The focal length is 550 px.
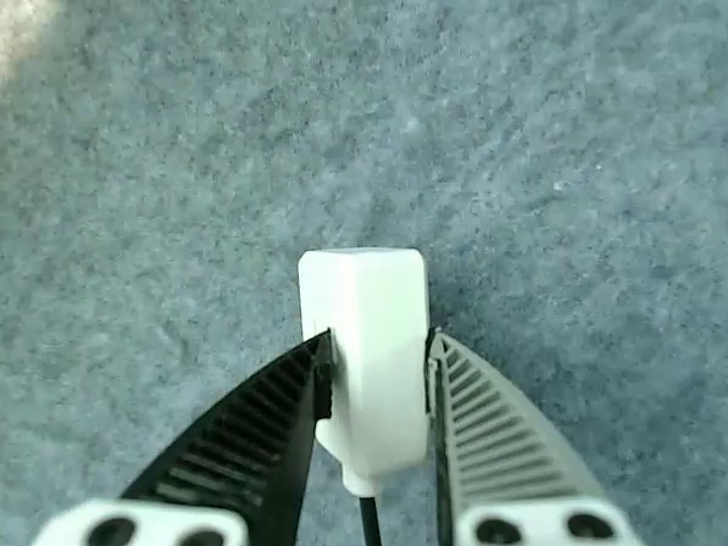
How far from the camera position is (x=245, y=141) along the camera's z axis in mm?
156

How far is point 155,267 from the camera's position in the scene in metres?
0.165

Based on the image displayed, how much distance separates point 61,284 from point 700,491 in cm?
20.7

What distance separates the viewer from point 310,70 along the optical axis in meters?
0.151

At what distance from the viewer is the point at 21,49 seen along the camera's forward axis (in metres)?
0.156

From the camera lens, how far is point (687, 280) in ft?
0.511

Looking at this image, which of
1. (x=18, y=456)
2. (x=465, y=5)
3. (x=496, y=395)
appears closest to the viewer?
(x=496, y=395)

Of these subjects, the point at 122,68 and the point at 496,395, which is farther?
the point at 122,68

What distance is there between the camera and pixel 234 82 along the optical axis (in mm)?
153

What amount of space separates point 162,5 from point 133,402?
118 millimetres

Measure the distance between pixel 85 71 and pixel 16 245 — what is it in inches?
2.22

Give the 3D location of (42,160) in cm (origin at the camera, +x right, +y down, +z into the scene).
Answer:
(-9.3, -3.3, 16.1)

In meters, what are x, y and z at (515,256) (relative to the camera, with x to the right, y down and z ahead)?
(0.044, -0.005, 0.159)

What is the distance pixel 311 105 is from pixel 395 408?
0.085 m

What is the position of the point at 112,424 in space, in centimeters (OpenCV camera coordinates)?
(-8.0, 4.9, 17.8)

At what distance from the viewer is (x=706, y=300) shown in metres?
0.156

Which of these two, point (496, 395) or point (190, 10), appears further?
point (190, 10)

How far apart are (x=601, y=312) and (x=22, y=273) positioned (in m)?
0.174

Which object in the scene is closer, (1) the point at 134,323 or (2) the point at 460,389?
(2) the point at 460,389

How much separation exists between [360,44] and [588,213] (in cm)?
7.9

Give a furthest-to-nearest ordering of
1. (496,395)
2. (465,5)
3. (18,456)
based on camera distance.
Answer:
(18,456)
(465,5)
(496,395)

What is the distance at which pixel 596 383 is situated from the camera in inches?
6.50

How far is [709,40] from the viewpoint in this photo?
14.2cm
